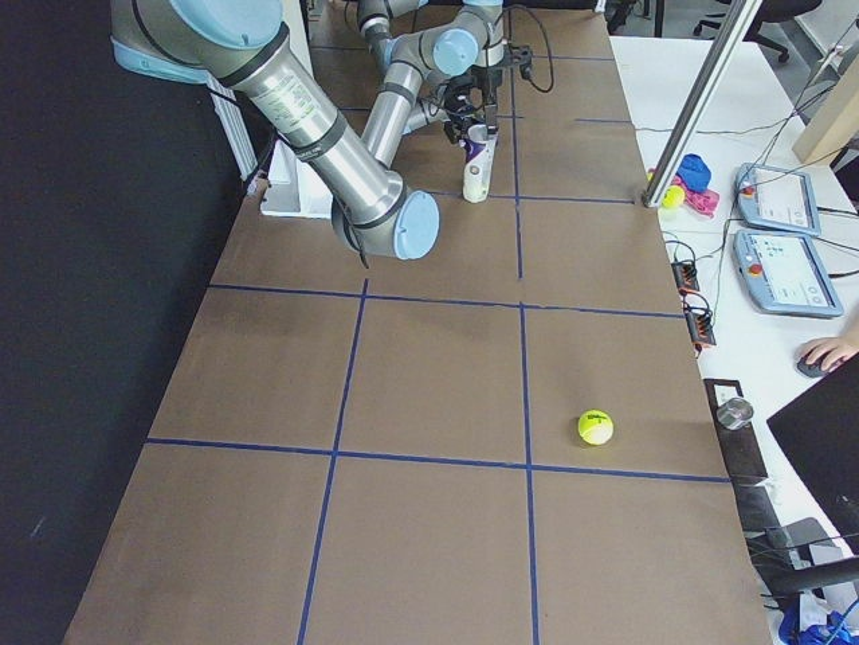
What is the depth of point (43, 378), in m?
0.852
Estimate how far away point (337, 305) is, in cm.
123.3
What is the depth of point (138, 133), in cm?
105.2
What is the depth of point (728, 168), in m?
1.699
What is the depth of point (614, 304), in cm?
124.1
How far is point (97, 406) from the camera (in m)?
1.013
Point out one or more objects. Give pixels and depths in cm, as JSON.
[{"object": "yellow tennis ball", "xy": [595, 426], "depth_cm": 99.9}, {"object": "teach pendant farther from post", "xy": [784, 274], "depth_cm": 141.9}, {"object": "aluminium frame post", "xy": [732, 30], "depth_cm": 103.0}, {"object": "small metal cup", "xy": [732, 413], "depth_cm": 108.0}, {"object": "teach pendant nearer post", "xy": [784, 200], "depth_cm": 185.0}, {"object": "black monitor", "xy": [822, 430], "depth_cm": 87.8}]
